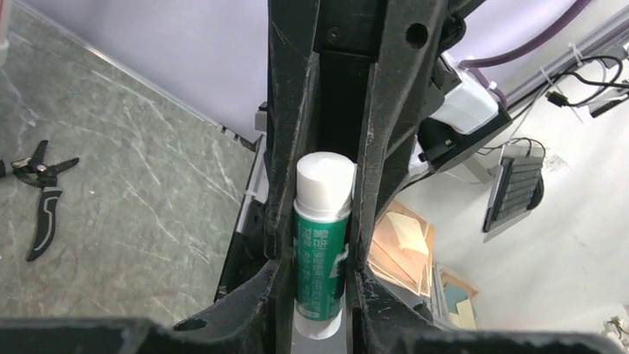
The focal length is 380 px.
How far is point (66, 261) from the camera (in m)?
0.457
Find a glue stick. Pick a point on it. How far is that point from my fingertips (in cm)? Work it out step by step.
Where the fingertips would meet: at (322, 255), depth ≈ 14.9 cm
Glue stick: at (322, 202), depth ≈ 11.2 cm
Ahead = object depth - fingertip depth = 11.2 - 14.9 = -3.7 cm
Right of the fingertips ≈ 0.1 cm
Down from the fingertips ≈ -2.0 cm
Distance = √(ahead² + right² + down²) = √((-3.7)² + 0.1² + (-2.0)²) = 4.2 cm
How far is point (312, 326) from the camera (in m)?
0.137
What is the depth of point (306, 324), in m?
0.137
